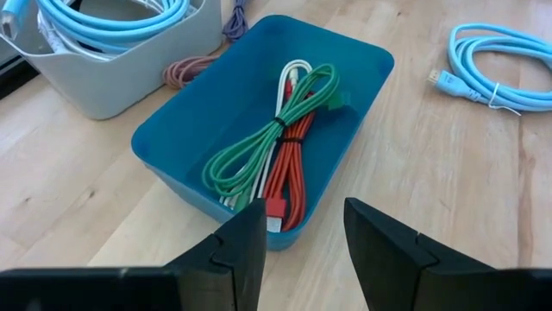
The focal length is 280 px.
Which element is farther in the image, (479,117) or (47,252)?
(479,117)

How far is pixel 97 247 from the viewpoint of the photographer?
0.677 ft

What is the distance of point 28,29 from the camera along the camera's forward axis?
0.231 metres

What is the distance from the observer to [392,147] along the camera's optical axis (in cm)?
25.9

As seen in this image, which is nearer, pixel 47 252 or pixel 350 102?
pixel 47 252

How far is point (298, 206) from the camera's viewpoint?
0.212m

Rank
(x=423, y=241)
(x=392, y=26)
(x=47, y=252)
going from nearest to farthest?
(x=423, y=241)
(x=47, y=252)
(x=392, y=26)

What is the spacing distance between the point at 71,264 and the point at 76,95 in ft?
0.458

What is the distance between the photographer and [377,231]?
7.7cm

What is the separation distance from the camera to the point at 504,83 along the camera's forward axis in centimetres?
30.8

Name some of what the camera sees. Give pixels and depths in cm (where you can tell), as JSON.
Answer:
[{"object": "blue bin", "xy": [362, 65], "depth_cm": 25.3}, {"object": "green cable", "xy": [276, 130]}, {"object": "red cable", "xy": [289, 181]}]

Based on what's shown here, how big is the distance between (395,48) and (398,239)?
331 mm

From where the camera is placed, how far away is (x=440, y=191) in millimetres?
234

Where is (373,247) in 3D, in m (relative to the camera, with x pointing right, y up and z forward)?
(0.027, -0.026, 0.080)

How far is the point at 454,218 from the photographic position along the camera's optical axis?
0.726 feet

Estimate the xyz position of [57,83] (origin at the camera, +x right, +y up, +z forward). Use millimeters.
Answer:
(-183, 62, 229)

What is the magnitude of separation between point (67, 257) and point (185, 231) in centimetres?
8.5

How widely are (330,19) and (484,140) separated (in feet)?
0.785
